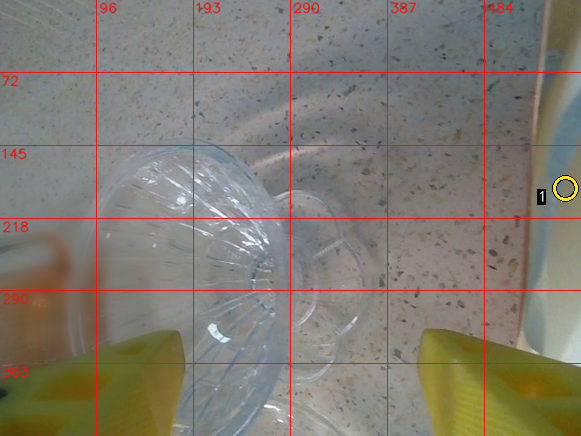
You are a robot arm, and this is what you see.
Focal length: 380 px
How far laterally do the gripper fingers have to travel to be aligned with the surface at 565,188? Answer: right by 10.1 centimeters
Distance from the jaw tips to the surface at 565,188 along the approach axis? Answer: 6.1 centimeters
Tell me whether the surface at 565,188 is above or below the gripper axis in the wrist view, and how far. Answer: up by 1.8 centimeters
